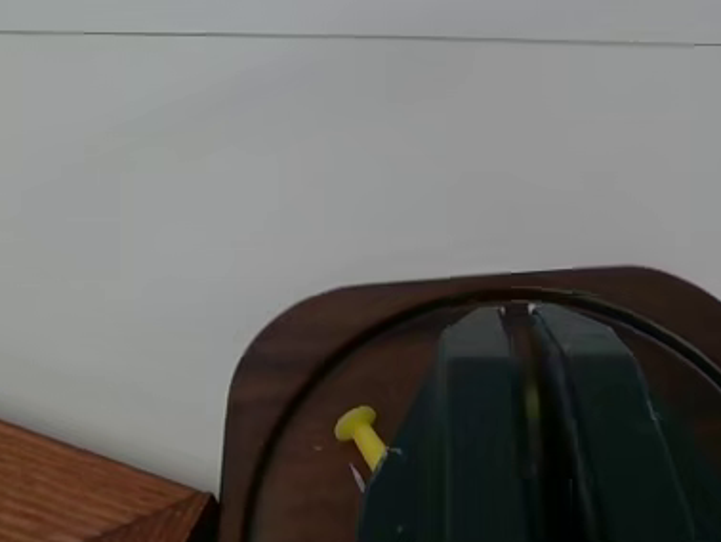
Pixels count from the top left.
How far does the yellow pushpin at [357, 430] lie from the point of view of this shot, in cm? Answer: 13.5 cm
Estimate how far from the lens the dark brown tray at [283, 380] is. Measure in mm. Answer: 142 mm
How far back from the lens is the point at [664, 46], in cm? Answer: 20.7 cm
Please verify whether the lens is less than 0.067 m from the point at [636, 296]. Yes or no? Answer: No
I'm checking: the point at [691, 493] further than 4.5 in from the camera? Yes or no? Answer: No
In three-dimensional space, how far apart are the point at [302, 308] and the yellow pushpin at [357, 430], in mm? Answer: 27 mm
